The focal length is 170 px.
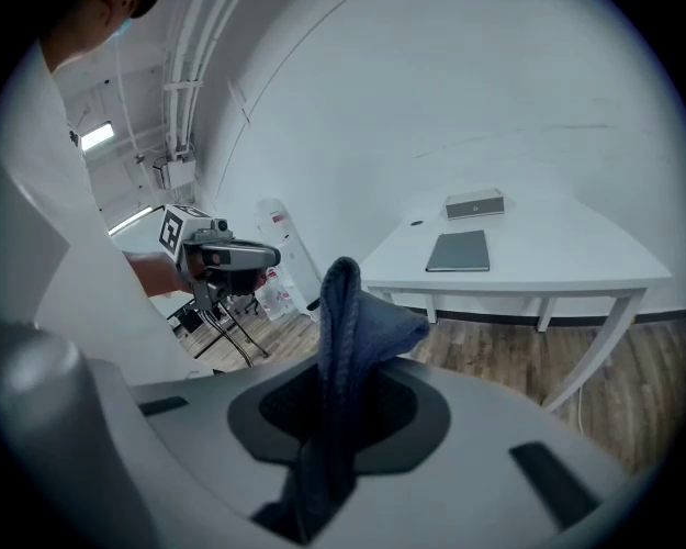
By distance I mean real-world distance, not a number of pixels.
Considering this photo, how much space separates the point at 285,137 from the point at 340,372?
1.387m

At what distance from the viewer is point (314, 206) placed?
117.1cm

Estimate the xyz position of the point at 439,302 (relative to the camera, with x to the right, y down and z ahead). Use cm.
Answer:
(59.6, 17.5, 93.8)

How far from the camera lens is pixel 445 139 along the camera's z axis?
0.512 meters

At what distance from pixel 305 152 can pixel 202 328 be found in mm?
3586

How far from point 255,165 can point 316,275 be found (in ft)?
4.014

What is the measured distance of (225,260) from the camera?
191 mm

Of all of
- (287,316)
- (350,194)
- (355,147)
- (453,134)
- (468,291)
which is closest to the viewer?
(468,291)

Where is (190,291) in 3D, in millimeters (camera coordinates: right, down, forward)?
(-228, 27, 197)

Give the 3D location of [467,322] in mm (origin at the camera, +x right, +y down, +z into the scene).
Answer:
(760, 296, 864)

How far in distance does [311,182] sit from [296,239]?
1.854 feet

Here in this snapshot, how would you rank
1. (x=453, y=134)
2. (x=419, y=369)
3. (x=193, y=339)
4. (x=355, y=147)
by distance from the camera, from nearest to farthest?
(x=419, y=369) → (x=453, y=134) → (x=355, y=147) → (x=193, y=339)

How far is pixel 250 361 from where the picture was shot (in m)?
1.360

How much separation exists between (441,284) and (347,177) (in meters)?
0.838

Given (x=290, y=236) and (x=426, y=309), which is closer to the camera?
(x=426, y=309)

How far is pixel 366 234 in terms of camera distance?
3.458ft

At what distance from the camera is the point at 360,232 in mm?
1070

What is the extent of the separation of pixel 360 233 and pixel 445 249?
0.714m

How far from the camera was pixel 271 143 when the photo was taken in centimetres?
102.7

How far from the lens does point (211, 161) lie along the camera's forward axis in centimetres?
173.6

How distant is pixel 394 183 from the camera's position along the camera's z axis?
2.501 ft

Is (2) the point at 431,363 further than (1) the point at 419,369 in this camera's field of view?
Yes

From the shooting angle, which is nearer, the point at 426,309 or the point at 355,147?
the point at 355,147
